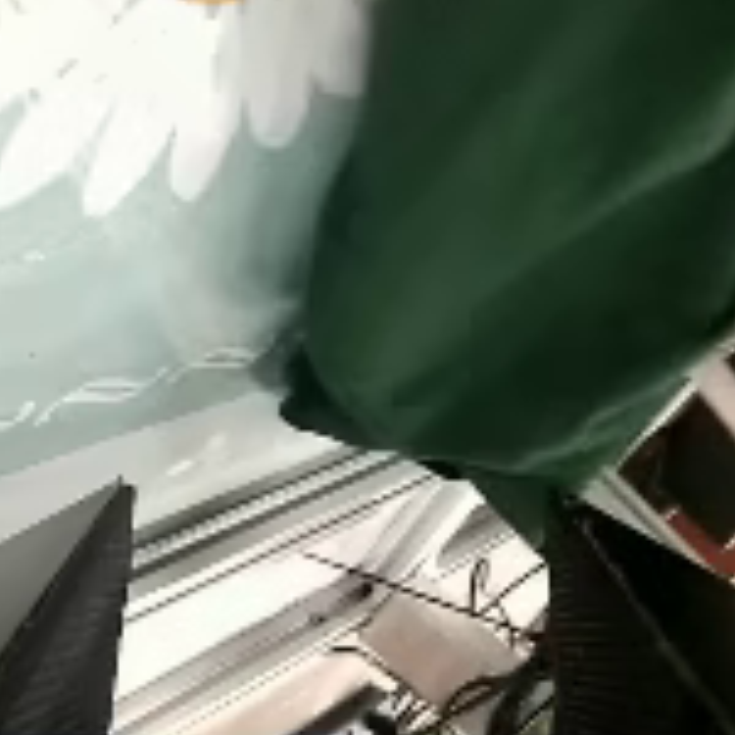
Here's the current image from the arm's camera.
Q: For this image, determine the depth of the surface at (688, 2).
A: Close to 227 millimeters.
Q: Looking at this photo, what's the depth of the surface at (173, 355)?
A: Somewhere near 259 millimeters.
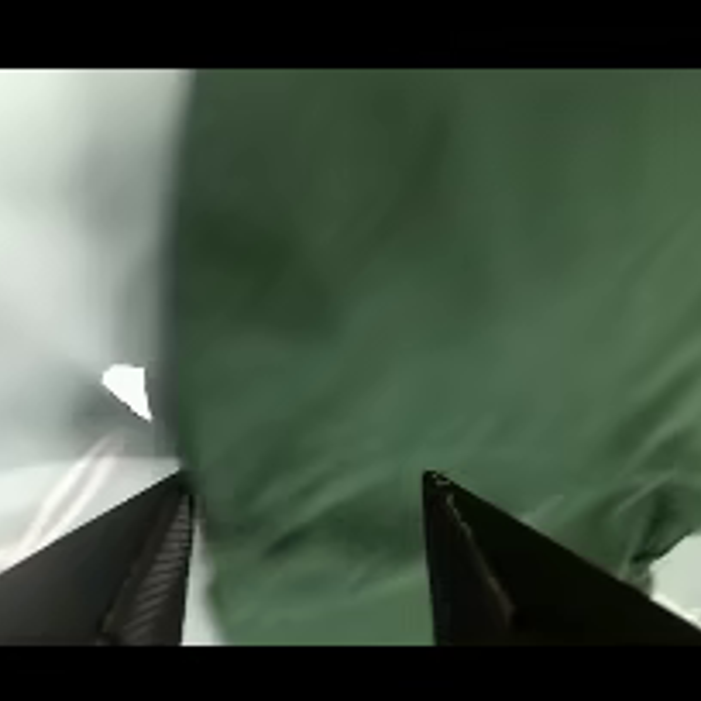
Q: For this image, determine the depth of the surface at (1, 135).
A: Close to 115 millimeters.
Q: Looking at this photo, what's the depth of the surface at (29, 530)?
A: Somewhere near 158 millimeters.
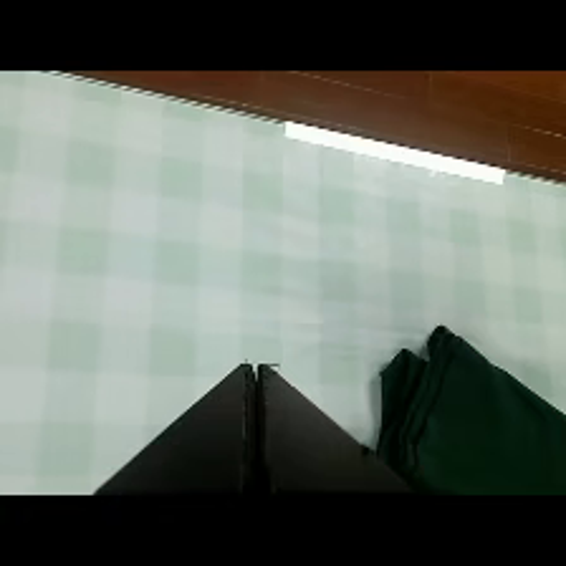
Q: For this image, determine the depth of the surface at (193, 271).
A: Close to 526 millimeters.
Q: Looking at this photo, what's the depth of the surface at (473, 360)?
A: Somewhere near 579 millimeters.
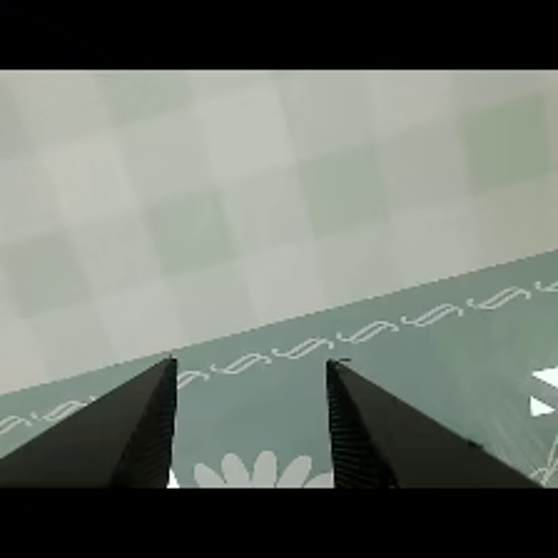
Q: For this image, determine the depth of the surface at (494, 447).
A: Close to 346 millimeters.
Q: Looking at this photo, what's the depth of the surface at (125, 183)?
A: Somewhere near 295 millimeters.
